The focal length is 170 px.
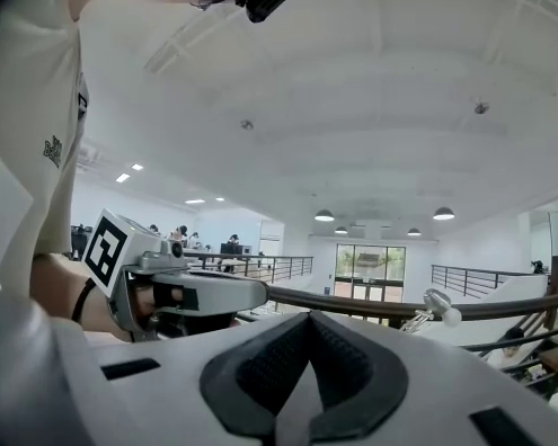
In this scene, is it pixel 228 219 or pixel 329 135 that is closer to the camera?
pixel 329 135

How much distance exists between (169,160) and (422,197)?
24.149 feet

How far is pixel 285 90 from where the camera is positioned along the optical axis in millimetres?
2398

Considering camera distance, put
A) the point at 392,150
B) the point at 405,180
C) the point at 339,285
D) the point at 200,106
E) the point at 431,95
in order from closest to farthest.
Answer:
the point at 431,95 < the point at 200,106 < the point at 392,150 < the point at 405,180 < the point at 339,285

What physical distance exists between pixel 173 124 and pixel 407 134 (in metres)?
4.744

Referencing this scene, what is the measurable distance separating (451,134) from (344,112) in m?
2.286

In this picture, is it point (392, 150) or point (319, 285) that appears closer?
point (392, 150)

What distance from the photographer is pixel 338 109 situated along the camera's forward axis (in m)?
2.598

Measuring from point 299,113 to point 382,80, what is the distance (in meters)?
1.541

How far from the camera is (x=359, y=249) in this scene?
725.0 cm

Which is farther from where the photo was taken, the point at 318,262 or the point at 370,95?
the point at 318,262

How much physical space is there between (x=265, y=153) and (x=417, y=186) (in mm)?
4591

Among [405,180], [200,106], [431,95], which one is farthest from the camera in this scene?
[405,180]

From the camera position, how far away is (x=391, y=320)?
24.67 inches

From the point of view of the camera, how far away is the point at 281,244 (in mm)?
6574

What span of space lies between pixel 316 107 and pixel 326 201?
405.9 centimetres

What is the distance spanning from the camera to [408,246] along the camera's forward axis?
6.353 meters

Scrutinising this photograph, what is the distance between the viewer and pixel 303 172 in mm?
4947

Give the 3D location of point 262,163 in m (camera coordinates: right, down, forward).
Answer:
(-0.490, -1.626, 4.615)

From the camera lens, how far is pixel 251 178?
16.331 ft

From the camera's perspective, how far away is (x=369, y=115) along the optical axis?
2.541 m

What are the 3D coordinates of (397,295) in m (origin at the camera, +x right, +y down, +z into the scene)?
(5.297, 3.359, 6.207)

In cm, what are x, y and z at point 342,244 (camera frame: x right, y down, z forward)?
(293.4, 103.3, 753.7)
